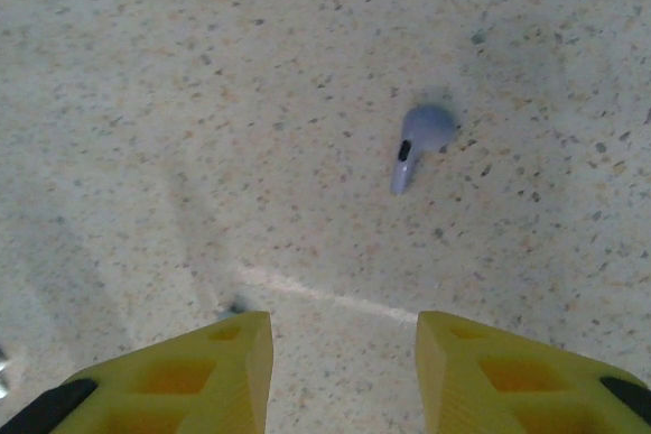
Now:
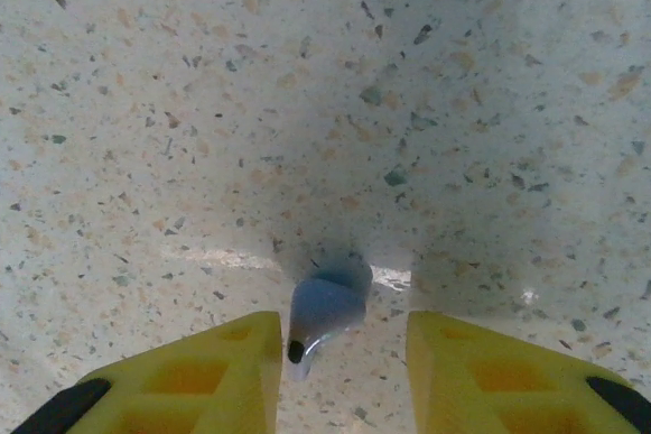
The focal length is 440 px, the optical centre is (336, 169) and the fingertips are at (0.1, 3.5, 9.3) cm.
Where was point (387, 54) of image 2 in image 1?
out of view
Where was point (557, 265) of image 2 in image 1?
[585, 98]
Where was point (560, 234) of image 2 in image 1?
[587, 76]
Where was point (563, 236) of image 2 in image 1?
[589, 76]
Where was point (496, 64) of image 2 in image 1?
out of view
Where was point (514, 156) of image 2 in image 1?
[557, 20]
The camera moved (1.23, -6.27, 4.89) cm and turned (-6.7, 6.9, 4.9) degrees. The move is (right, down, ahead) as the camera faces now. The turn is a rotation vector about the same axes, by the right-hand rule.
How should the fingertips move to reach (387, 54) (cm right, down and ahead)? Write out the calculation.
In image 1: out of view, so can't triangulate
Estimated depth ≈ 8.0 cm
Right of the camera = (x - centre x) * depth / focal length = (387 - 336) * 8.0 / 440 = 0.9 cm
Down from the camera = (y - centre y) * depth / focal length = (54 - 169) * 8.0 / 440 = -2.1 cm
From the fingertips = (right, down, depth) - fingertips = (0.9, -2.1, 8.0) - (0.1, 3.5, 9.3) = (0.8, -5.6, -1.3) cm
Is that point where the fingertips would close? no
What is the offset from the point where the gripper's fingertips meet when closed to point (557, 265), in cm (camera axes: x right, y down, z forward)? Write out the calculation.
In image 1: (585, 98)
Lens distortion: small
Corrected for the turn = (585, 98) rotated by (6.7, -6.9, -4.9) degrees = (516, 31)
Shift in y = 31 - 265 = -234 px
Pixels from centre = 31 - 169 = -138 px
Depth = (focal length * move down - pixels from centre * move ahead) / shift = (440 * (-6.27) - (-138) * 4.89) / (-234) = (-2758.8 - (-674.82)) / (-234) = -2083.98 / (-234) = 8.9 cm
Right of the camera = (x - centre x) * depth / focal length = (557 - 336) * 8.9 / 440 = 4.5 cm
Down from the camera = (y - centre y) * depth / focal length = (265 - 169) * 8.9 / 440 = 1.9 cm
From the fingertips = (right, down, depth) - fingertips = (4.5, 1.9, 8.9) - (0.1, 3.5, 9.3) = (4.4, -1.6, -0.4) cm
Is that point where the fingertips would close? maybe
